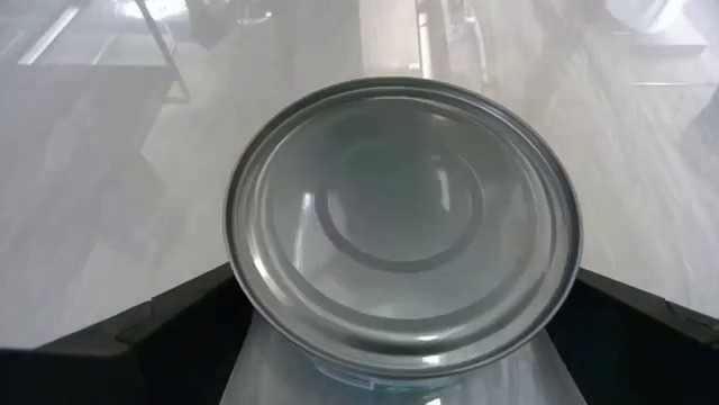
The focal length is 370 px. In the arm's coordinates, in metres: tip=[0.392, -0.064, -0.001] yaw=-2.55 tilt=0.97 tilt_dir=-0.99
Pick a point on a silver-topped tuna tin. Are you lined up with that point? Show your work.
Silver-topped tuna tin: at (401, 225)
Spot straight below the gripper: (396, 270)
Offset right in the picture ~ 0.000 m
Offset up in the picture ~ 0.002 m
Picture right, in the arm's axes = (cos(yaw), sin(yaw)) = (cos(-2.55), sin(-2.55)) = (-0.830, -0.558)
Picture up, in the arm's axes = (-sin(yaw), cos(yaw)) = (0.558, -0.830)
Move = offset right * picture right + offset up * picture up = 0.000 * (-0.830, -0.558) + 0.002 * (0.558, -0.830) = (0.001, -0.002) m
New position = tip + move = (0.392, -0.064) + (0.001, -0.002) = (0.393, -0.066) m
Distance to move = sqrt(0.001**2 + (-0.002)**2) = 0.002 m
Lined up (within 0.02 m)? 0.002 < 0.02, so yes
